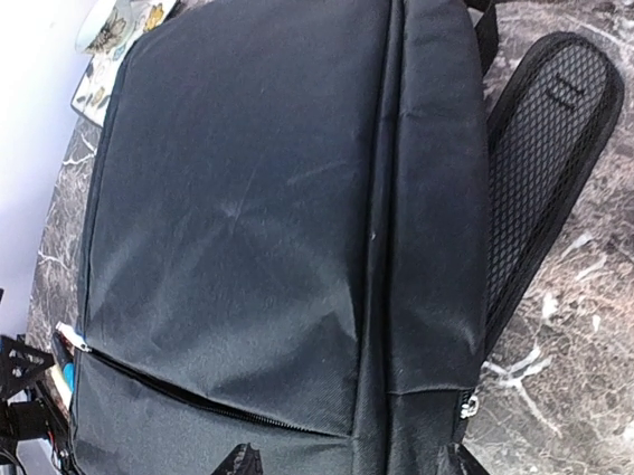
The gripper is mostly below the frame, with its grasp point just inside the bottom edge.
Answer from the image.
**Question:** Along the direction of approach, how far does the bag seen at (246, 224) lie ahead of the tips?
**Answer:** 10.2 cm or so.

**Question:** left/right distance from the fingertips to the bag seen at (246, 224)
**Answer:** Approximately 4.7 cm left.

